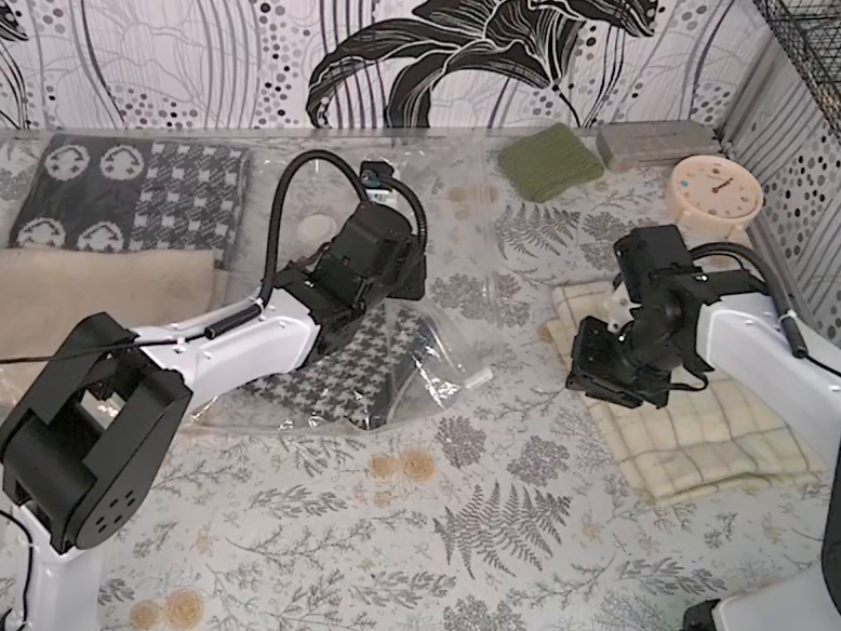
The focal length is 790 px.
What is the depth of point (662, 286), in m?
0.69
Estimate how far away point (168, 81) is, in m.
1.19
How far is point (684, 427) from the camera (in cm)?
87.6
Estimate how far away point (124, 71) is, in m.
1.18
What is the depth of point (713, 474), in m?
0.84
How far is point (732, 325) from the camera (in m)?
0.61
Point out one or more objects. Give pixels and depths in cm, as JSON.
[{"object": "black patterned folded cloth", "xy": [78, 193], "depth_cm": 113.4}, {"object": "green folded scarf", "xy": [542, 163], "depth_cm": 114.9}, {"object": "pink round clock", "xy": [711, 187], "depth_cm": 112.8}]
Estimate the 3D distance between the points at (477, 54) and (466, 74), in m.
0.04
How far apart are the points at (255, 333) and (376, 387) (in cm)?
33.0
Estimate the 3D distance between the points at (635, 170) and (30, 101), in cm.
92.7
